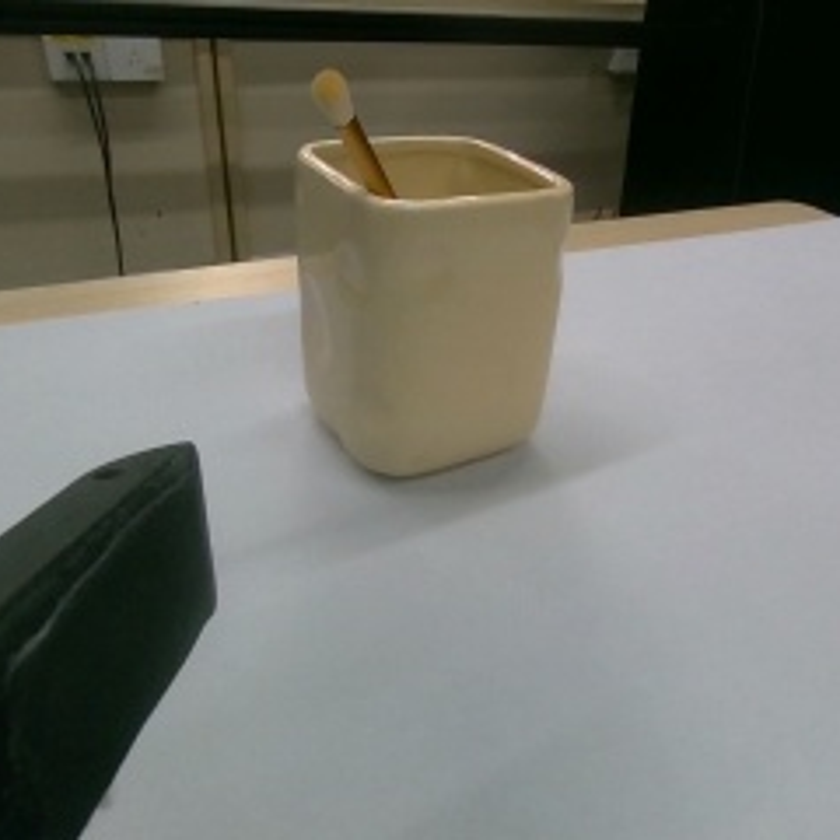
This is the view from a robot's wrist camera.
The longest visible dimension of the cream square cup is 0.135 m.
Along the camera's viewing axis, the cream square cup is 0.243 m out.
The estimated width of the cream square cup is 0.097 m.
In camera coordinates, the light-tipped brush at 330,89 has a depth of 0.216 m.
